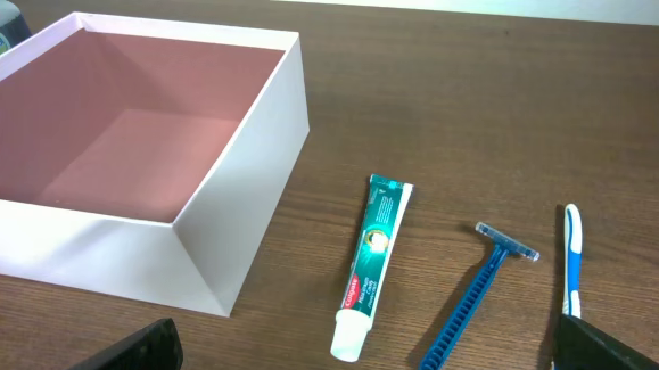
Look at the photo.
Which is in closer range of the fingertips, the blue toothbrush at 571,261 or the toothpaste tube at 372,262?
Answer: The toothpaste tube
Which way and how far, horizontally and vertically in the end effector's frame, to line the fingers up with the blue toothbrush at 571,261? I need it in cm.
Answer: 14.2 cm right and 6.5 cm down
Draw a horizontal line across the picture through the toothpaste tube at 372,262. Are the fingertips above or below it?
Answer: Below
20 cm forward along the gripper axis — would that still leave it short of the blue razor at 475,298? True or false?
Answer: False
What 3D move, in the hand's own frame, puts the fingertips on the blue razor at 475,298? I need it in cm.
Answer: 7.3 cm right, 7.9 cm down and 11.4 cm forward
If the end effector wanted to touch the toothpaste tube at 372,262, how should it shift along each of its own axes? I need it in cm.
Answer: 0.9 cm right, 6.0 cm down and 12.5 cm forward
